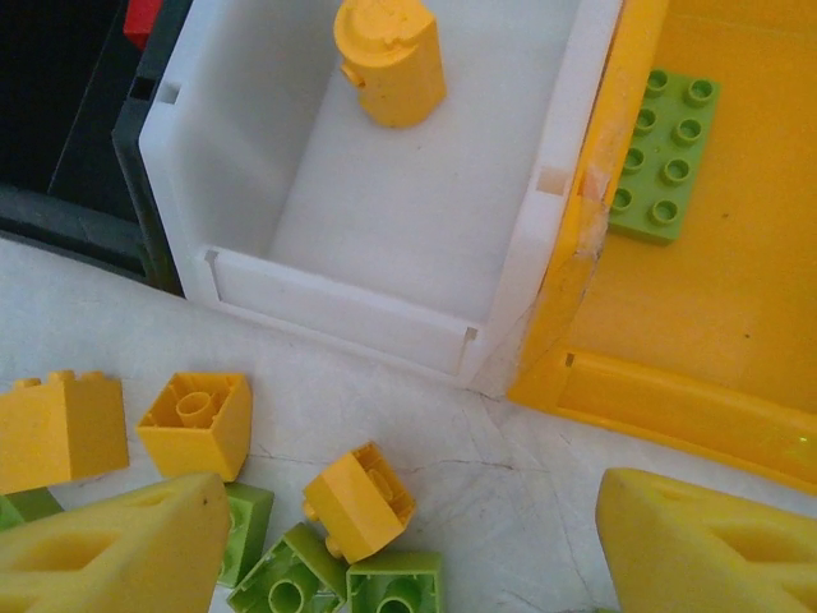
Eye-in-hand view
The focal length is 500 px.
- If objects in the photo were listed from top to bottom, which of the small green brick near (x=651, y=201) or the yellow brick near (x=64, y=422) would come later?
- the yellow brick
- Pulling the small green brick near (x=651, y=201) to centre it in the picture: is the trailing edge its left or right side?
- right
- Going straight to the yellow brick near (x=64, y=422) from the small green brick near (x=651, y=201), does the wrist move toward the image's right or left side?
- left
